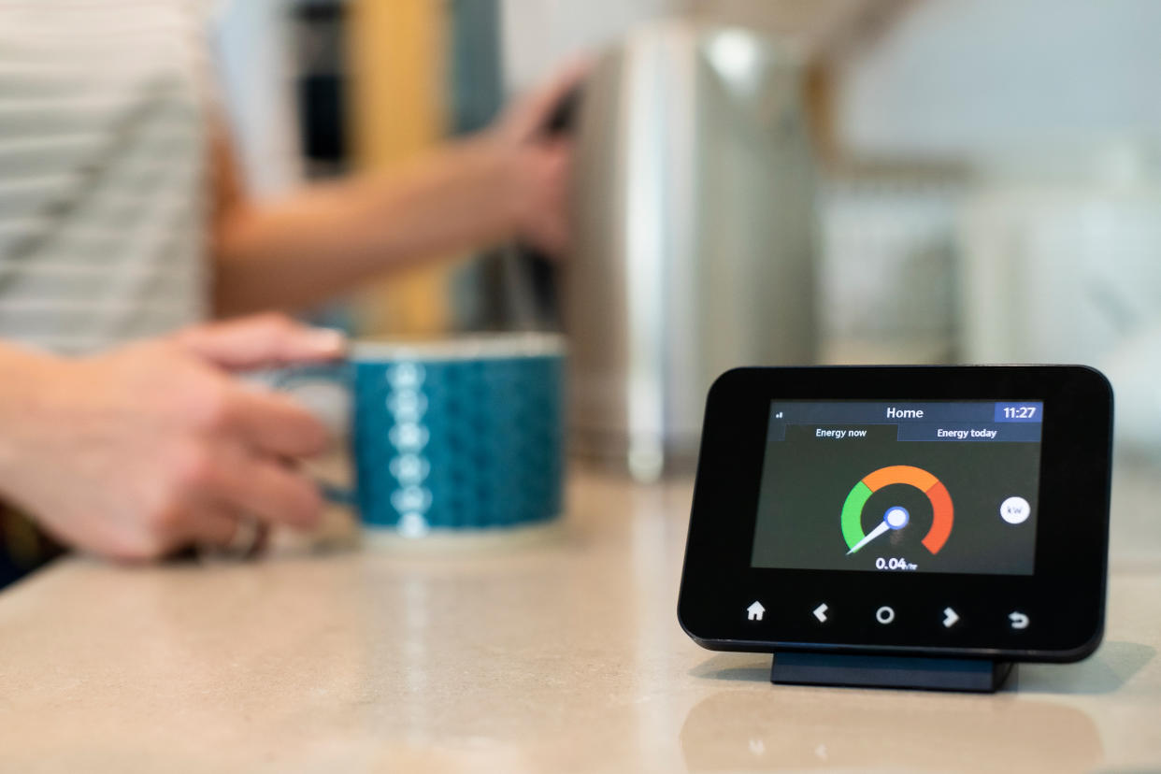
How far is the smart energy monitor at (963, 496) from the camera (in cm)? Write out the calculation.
Endpoints: (690, 513), (1109, 513)
True span ≈ 12.6 cm
Span in pixels = 1109 − 690 = 419 px
Focal length ≈ 1150 px
Depth = focal length × true span ÷ span in pixels = 1150 × 12.6 ÷ 419 = 34.6 cm
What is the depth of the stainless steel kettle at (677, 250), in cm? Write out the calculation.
Endpoints: (680, 22), (680, 470)
True span ≈ 31.2 cm
Span in pixels = 470 − 22 = 448 px
Depth = focal length × true span ÷ span in pixels = 1150 × 31.2 ÷ 448 = 80.1 cm
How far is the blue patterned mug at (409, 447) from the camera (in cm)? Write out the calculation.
Endpoints: (278, 385), (564, 385)
True span ≈ 14.6 cm
Span in pixels = 564 − 278 = 286 px
Depth = focal length × true span ÷ span in pixels = 1150 × 14.6 ÷ 286 = 58.7 cm
